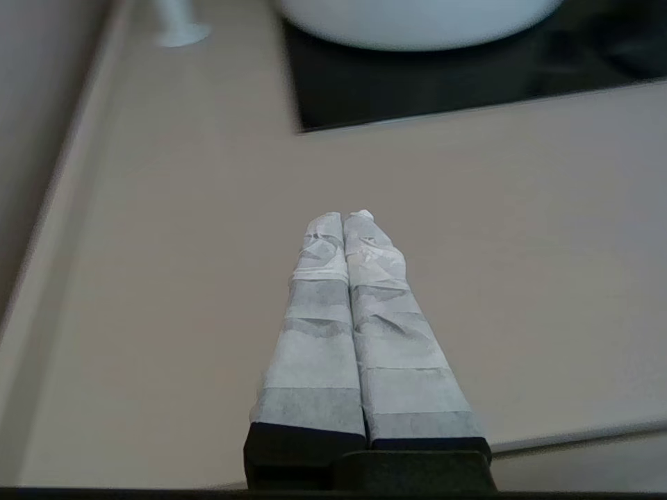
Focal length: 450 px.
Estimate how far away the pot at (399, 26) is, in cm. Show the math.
Physical size ≈ 24.1 cm
Edges: (296, 26), (531, 26)
Apparent size = 531 − 296 = 235 px
Distance = focal length × physical size / apparent size = 450 × 24.1 / 235 = 46.1 cm
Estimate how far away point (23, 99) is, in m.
0.409
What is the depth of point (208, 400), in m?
0.259
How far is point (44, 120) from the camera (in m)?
0.433
